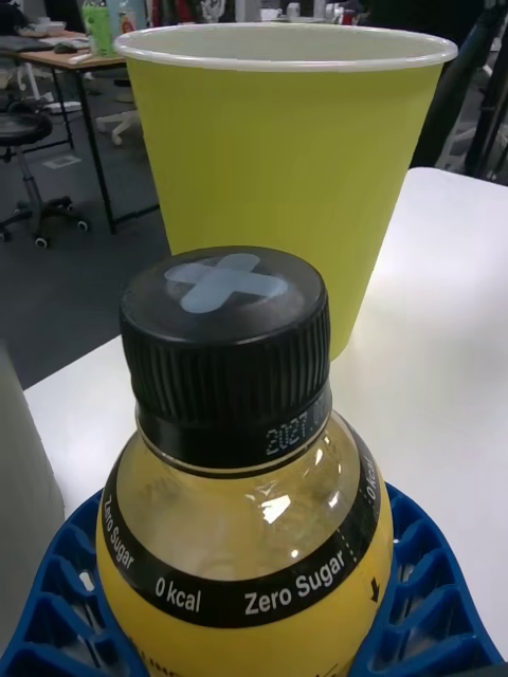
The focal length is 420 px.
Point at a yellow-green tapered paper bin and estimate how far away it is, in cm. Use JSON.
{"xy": [279, 160], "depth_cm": 21.9}
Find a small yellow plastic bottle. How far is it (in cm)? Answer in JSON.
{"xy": [243, 550], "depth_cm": 8.1}
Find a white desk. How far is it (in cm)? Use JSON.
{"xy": [446, 318], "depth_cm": 41.6}
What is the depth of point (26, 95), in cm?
365.2
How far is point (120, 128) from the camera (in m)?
2.905
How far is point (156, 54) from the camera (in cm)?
20.0
